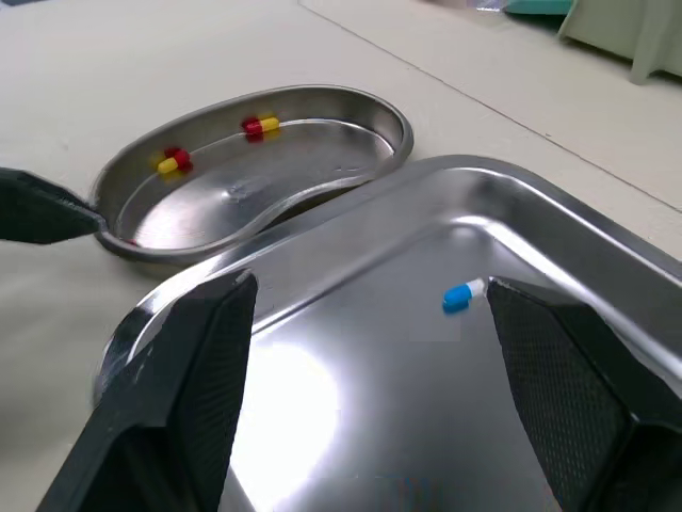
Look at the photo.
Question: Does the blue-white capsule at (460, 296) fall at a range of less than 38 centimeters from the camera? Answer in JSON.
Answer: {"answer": true}

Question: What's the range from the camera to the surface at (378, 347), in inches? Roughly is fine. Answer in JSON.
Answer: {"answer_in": 7}

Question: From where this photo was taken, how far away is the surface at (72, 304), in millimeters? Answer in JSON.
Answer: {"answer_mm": 190}

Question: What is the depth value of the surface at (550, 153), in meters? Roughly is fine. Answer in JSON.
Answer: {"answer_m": 0.26}

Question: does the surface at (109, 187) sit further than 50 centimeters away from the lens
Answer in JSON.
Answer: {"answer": false}

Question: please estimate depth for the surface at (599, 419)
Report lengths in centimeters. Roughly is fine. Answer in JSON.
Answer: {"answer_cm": 6}

